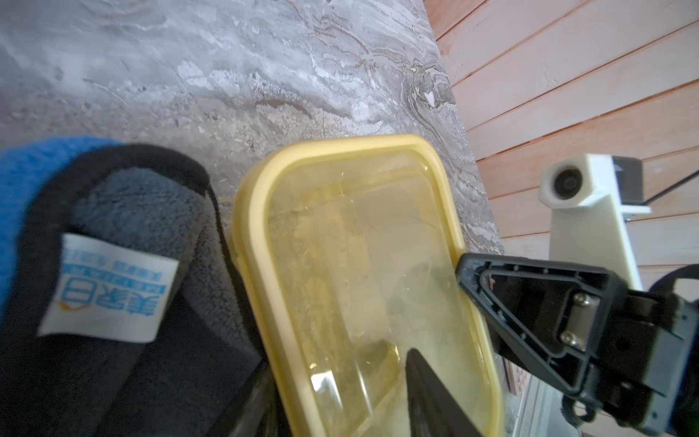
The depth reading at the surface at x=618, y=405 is 123 millimetres.
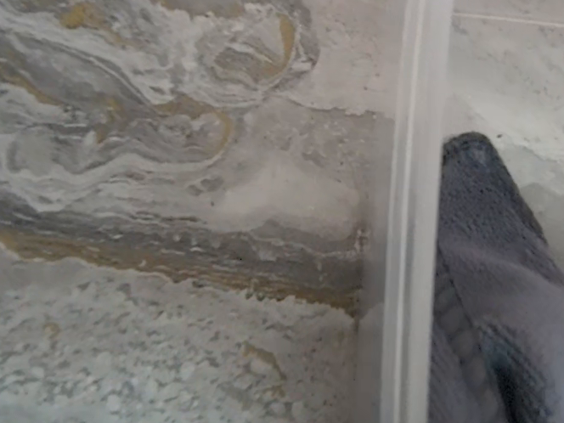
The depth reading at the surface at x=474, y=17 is 147 millimetres.
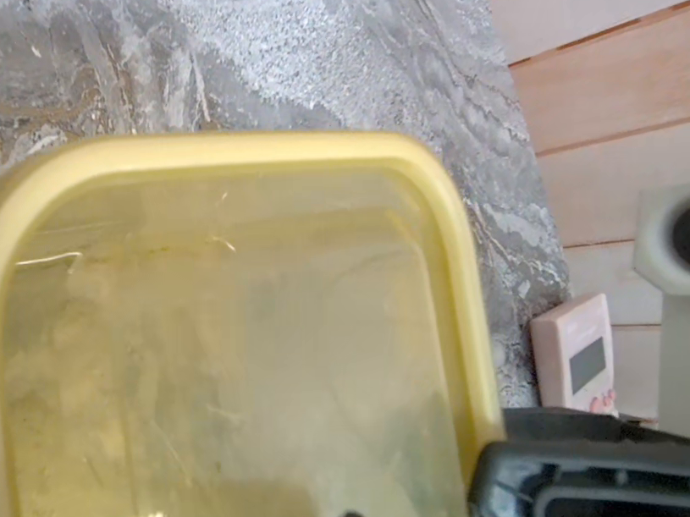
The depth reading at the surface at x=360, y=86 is 264 millimetres.
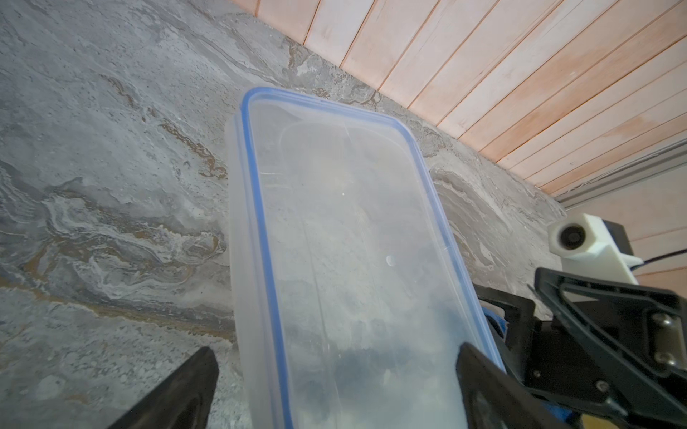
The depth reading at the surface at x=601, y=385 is 151 millimetres.
